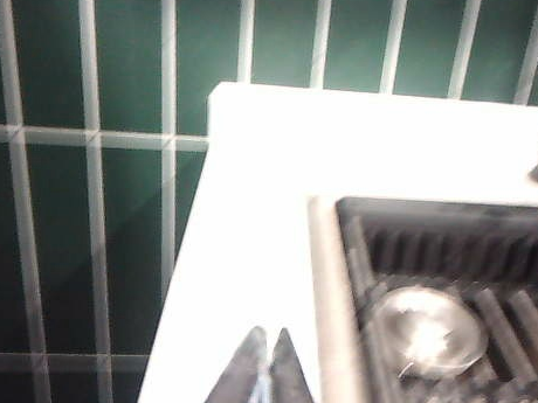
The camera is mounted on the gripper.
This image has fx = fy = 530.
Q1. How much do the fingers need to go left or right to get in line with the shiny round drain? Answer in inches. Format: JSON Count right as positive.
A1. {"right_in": 3.4}

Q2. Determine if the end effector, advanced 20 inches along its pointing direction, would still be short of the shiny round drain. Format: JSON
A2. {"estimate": false}

